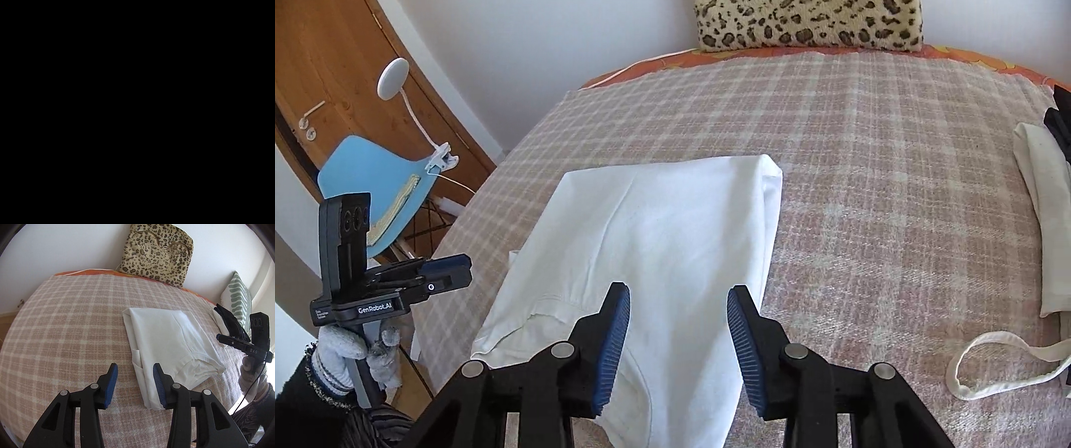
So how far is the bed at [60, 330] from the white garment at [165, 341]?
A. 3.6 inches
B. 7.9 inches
B.
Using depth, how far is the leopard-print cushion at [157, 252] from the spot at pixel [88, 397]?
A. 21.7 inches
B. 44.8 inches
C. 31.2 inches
A.
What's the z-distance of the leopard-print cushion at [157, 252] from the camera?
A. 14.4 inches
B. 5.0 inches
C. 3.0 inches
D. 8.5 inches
A.
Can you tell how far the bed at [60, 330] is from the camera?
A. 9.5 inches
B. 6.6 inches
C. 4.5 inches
B.
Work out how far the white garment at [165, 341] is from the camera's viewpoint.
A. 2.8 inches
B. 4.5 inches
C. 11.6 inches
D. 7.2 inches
D.
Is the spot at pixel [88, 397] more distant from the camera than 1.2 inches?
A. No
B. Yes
B.
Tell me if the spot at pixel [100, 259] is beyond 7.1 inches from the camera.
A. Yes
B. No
A.
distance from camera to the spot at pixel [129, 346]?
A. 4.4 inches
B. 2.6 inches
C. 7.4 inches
C.
